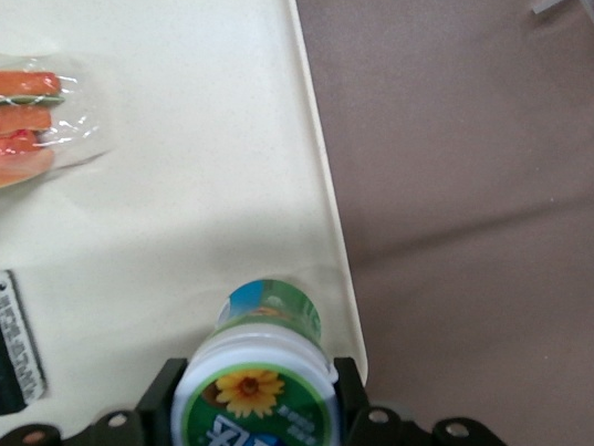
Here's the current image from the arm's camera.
Point to a cream tray, then give the depth in millimetres. Answer: <197, 183>, 224 mm
From the camera's point of view, is pixel <321, 80> more than 400 mm away? Answer yes or no. Answer: no
Point to the green gum, then give the depth in millimetres. Answer: <257, 408>, 127 mm
From this vantage point, how far off is pixel <65, 268>? Answer: roughly 231 mm
